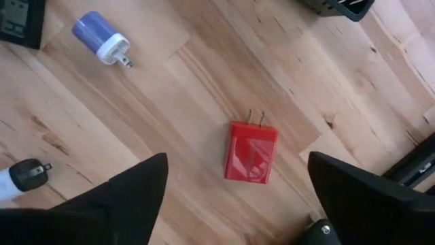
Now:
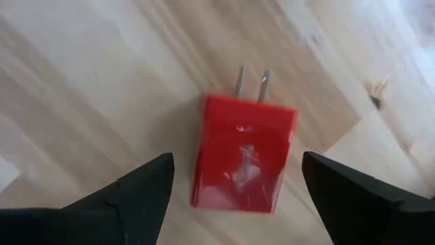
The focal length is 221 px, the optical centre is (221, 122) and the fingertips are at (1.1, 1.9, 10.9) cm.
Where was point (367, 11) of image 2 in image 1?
[322, 76]
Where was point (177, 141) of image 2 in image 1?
[217, 147]
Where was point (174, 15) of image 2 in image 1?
[216, 82]
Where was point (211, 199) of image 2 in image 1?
[236, 174]
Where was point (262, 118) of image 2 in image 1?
[259, 136]
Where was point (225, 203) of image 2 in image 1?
[242, 178]
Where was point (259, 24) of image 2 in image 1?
[259, 84]
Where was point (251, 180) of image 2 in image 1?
[255, 167]
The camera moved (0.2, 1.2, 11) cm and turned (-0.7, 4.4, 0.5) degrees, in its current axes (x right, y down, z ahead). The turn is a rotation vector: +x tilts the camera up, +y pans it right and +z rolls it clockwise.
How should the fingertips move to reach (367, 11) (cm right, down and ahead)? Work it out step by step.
Match in image 1: (322, 76)
Lens distortion: small
With the camera's turn undone = (322, 76) rotated by (0.7, -4.4, -0.5) degrees = (302, 74)
Shift in x = 302 - 367 = -65 px
Pixels from centre = 302 - 221 = 81 px
Depth = (focal length × move right - pixels from centre × move ahead) / shift = (221 × 0.2 - 81 × 11) / (-65) = (44.2 - 891) / (-65) = -846.8 / (-65) = 13.0 cm
Right of the camera = (x - centre x) × depth / focal length = (367 - 221) × 13.0 / 221 = 8.6 cm
Down from the camera = (y - centre y) × depth / focal length = (11 - 122) × 13.0 / 221 = -6.5 cm
Offset = (right, down, depth) - fingertips = (8.6, -6.5, 13.0) - (1.1, 1.9, 10.9) = (7.5, -8.4, 2.1) cm
Between the fingers? no
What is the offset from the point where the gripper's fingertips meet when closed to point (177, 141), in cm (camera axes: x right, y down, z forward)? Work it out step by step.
Match in image 1: (217, 147)
Lens distortion: small
With the camera's turn undone = (217, 147) rotated by (0.7, -4.4, -0.5) degrees = (200, 144)
Shift in x = 200 - 177 = 23 px
Pixels from centre = 200 - 221 = -21 px
Depth = (focal length × move right - pixels from centre × move ahead) / shift = (221 × 0.2 - (-21) × 11) / 23 = (44.2 - (-231)) / 23 = 275.2 / 23 = 12.0 cm
Right of the camera = (x - centre x) × depth / focal length = (177 - 221) × 12.0 / 221 = -2.4 cm
Down from the camera = (y - centre y) × depth / focal length = (141 - 122) × 12.0 / 221 = 1.0 cm
Offset = (right, down, depth) - fingertips = (-2.4, 1.0, 12.0) - (1.1, 1.9, 10.9) = (-3.5, -0.9, 1.1) cm
Between the fingers? maybe
